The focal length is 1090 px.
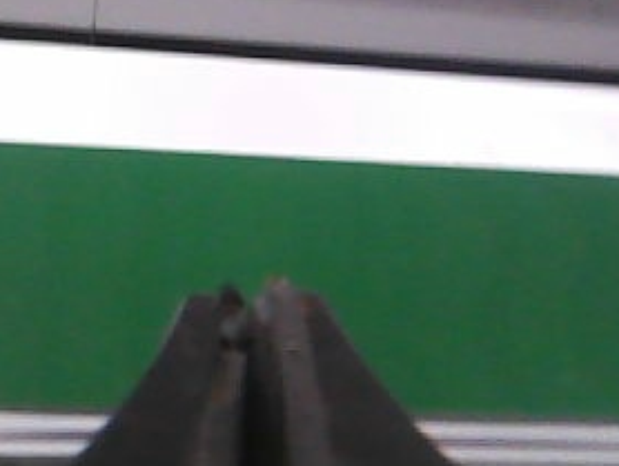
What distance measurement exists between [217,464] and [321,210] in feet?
1.262

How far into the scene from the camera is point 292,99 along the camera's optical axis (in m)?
0.657

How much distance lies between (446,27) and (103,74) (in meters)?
0.219

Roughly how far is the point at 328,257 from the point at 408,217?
1.92 inches

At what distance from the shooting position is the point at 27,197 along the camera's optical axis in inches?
17.40

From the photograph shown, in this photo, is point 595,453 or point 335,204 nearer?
point 595,453

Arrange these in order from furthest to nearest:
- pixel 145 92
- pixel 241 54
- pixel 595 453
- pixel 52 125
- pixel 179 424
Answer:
pixel 241 54 → pixel 145 92 → pixel 52 125 → pixel 595 453 → pixel 179 424

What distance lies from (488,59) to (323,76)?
0.372 ft

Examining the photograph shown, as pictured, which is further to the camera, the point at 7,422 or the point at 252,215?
the point at 252,215

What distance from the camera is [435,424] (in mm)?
392

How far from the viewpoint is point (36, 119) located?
594mm

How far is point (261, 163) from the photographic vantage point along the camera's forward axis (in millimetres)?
486

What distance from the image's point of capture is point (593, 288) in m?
0.461

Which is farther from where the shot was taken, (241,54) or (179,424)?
(241,54)

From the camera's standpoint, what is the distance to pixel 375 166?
50.0 cm

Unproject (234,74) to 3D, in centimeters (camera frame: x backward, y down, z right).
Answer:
(-66.7, -9.7, -4.6)

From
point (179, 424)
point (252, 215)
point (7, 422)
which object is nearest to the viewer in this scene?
point (179, 424)

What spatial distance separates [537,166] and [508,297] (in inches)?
8.65

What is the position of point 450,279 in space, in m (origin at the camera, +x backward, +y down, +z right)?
(-0.450, 0.018, 0.057)

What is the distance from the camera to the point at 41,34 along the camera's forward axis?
65.7cm

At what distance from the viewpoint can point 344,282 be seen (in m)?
0.438

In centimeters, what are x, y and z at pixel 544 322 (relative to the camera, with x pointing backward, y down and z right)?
(-44.0, 3.4, 9.1)

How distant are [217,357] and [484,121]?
589 mm
